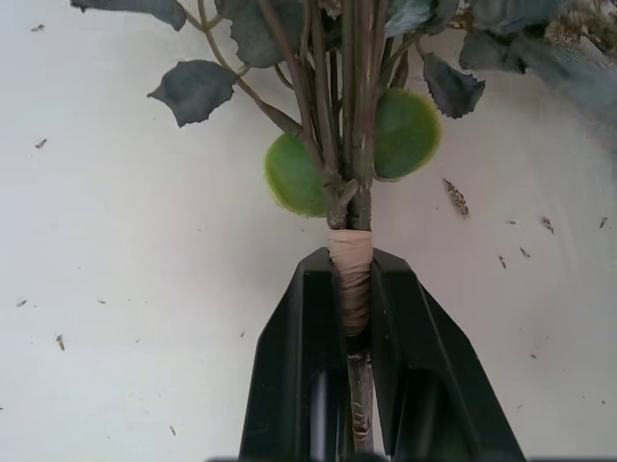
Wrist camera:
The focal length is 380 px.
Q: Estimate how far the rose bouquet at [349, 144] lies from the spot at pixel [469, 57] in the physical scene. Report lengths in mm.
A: 48 millimeters.
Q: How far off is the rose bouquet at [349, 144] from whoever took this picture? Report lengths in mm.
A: 88 millimeters.
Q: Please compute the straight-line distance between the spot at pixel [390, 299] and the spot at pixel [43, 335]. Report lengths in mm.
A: 108 millimeters.
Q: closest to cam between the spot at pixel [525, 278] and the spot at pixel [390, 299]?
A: The spot at pixel [390, 299].
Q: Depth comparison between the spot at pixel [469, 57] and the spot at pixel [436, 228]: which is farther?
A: The spot at pixel [436, 228].
